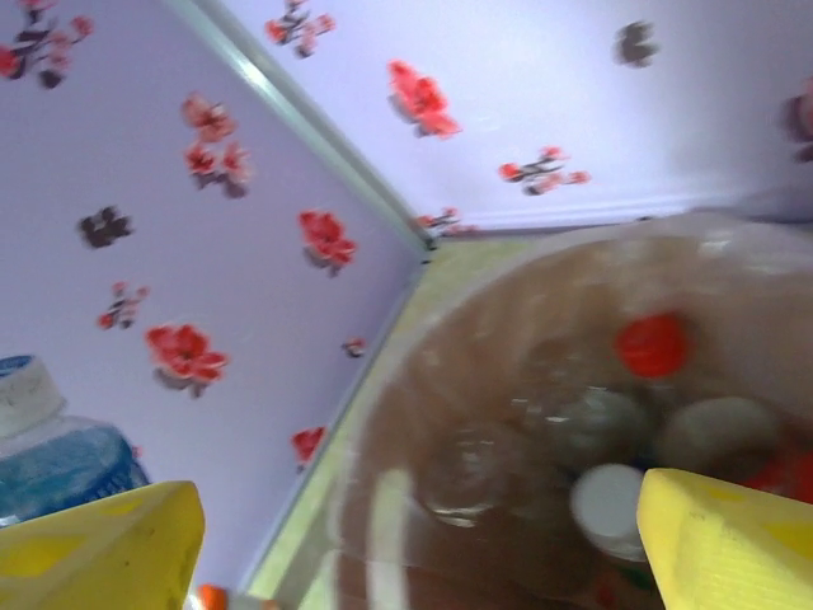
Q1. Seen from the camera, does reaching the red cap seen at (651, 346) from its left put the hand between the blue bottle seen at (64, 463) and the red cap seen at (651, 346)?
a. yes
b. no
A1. a

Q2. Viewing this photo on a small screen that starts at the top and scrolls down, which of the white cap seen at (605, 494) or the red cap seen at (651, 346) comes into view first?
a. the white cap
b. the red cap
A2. b

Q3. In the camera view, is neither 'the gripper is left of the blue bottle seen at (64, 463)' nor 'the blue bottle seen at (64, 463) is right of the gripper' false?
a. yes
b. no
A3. b

